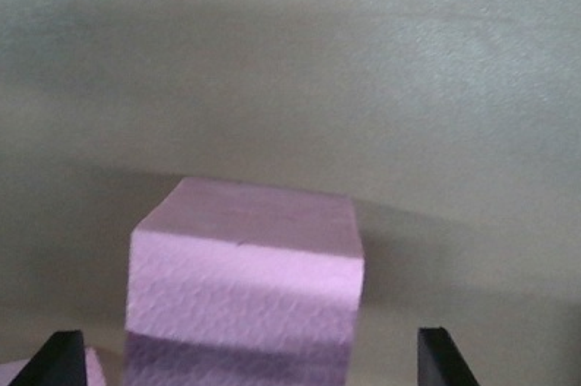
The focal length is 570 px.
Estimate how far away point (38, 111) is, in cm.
20.2
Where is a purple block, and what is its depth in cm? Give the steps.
Pixel: (246, 279)
Endpoints: (127, 305), (353, 333)
Size in the image = √((353 − 127)² + (333 − 305)²) = 228 px
True size ≈ 5.8 cm
Distance from the camera = focal length × true size / size in the image = 570 × 5.8 / 228 = 14.5 cm
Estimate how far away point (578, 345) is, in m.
0.210
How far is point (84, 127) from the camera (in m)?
0.203
